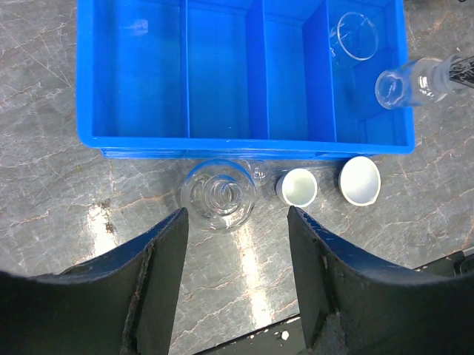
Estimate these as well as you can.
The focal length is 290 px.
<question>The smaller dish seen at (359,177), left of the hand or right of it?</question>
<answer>right</answer>
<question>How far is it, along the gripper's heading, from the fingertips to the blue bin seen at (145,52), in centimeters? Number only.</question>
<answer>24.3</answer>
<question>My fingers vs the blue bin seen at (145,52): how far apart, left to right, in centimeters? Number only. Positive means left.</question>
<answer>10.8</answer>
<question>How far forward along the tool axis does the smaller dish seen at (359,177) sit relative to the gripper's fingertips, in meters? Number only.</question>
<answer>0.166</answer>
